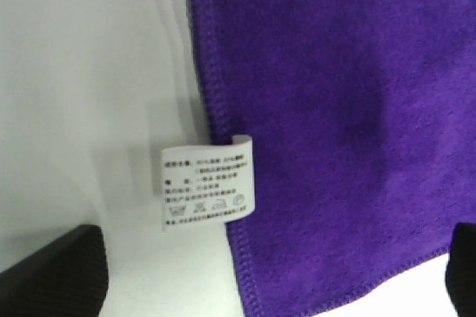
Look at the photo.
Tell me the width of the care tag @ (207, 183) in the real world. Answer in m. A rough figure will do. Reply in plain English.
Approximately 0.03 meters.

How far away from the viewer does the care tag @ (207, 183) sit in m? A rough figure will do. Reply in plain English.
That's 0.12 meters.

